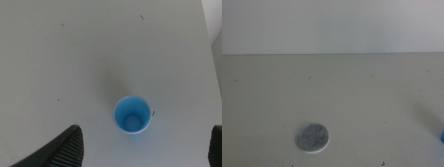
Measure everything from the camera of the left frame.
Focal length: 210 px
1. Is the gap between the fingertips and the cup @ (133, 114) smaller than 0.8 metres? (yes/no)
yes
